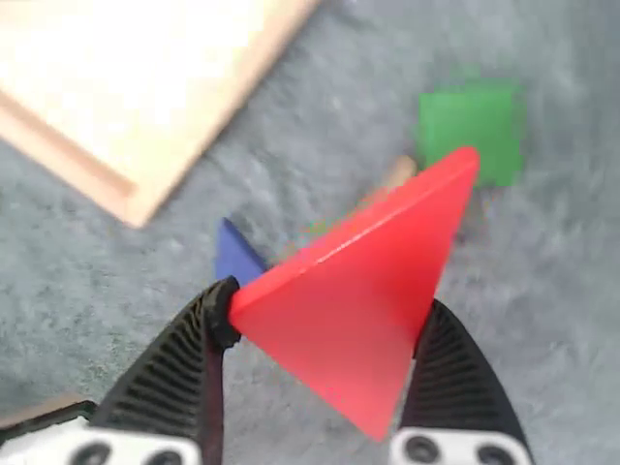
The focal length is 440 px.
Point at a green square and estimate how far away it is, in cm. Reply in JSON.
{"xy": [472, 131], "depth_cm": 16.7}
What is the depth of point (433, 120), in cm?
16.5
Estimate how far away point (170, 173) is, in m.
0.18
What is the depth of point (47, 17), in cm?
15.5
